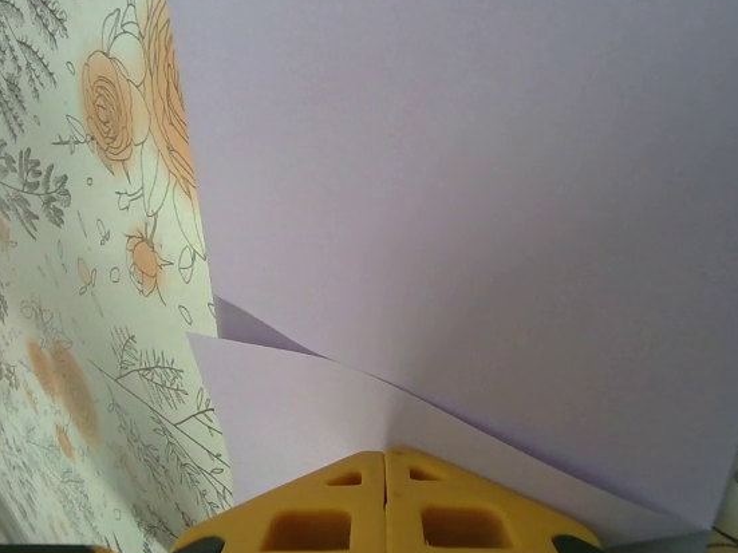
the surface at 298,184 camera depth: 3.6 inches
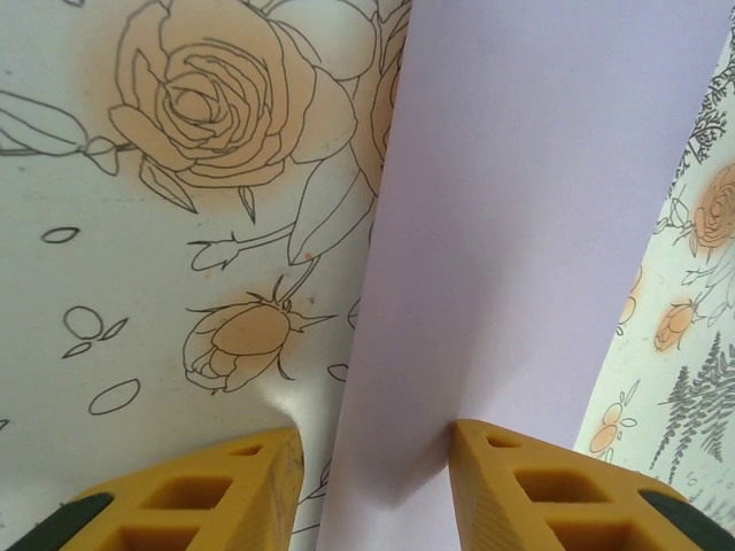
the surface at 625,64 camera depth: 3.7 inches
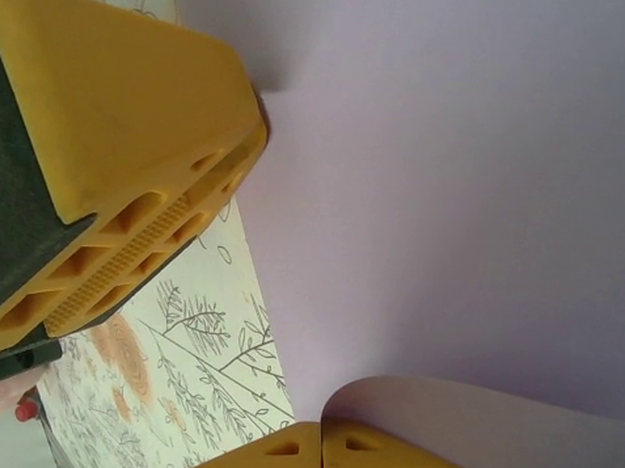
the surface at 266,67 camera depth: 3.9 inches
